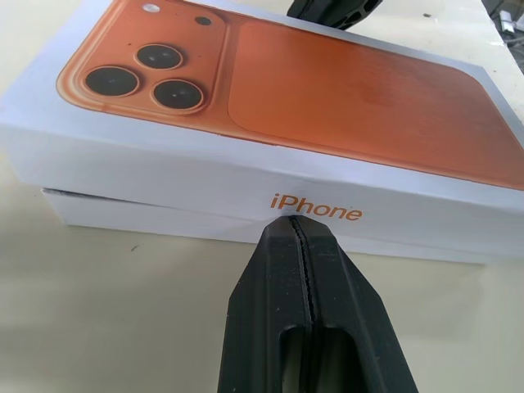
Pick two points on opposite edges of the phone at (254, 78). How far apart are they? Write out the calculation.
Real size: about 15.6 cm
Endpoints: (82, 44), (509, 129)
Size in the image = sqrt((509 - 82)^2 + (129 - 44)^2) = 435 px
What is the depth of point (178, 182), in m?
0.088
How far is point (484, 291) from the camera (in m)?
0.126
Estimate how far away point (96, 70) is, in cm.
9.1
